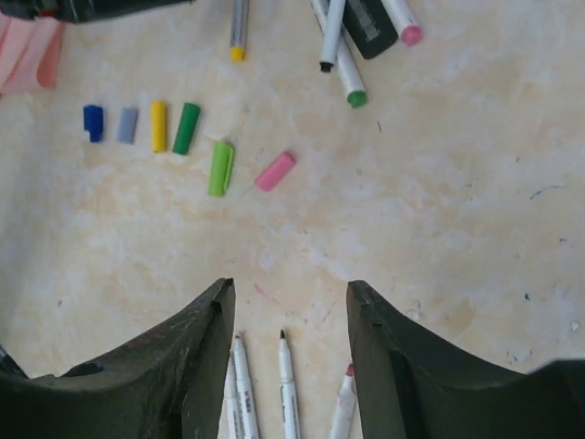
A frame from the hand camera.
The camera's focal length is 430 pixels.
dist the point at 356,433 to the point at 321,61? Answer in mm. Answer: About 240mm.
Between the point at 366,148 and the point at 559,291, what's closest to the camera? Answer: The point at 559,291.
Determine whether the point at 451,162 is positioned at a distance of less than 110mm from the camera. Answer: No.
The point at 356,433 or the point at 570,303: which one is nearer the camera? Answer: The point at 570,303.
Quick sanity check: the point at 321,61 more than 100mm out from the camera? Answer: Yes.
